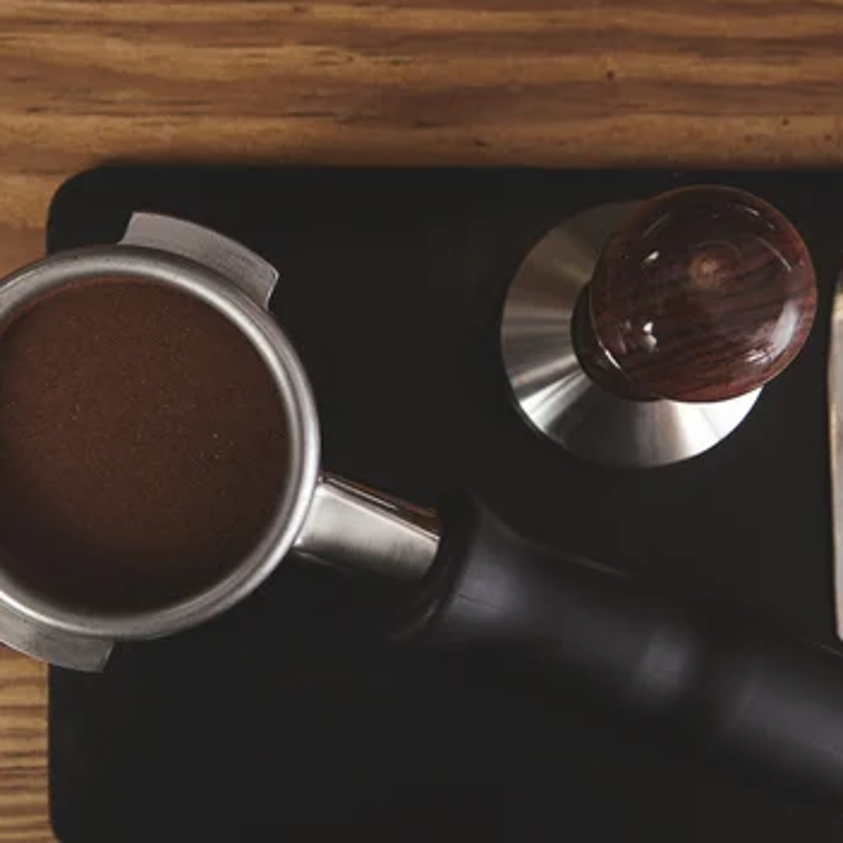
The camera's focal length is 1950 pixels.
The distance from the camera to the ground coffee is 34.7 centimeters.
From where the picture was taken, the spot at 484,39 is about 41.4 centimeters away.
Given the tamper stainless base and the spot at 688,338, the farther one from the lens is the tamper stainless base.
From the viewpoint of this photo, the dark brown wooden knob is 34.3 centimeters away.
Measured from the camera, the coffee tamper is 35.2 centimeters away.
Looking through the camera, the spot at 602,621 is about 37.1 centimeters away.
The spot at 377,386 appears at a camera distance of 41.2 centimeters.
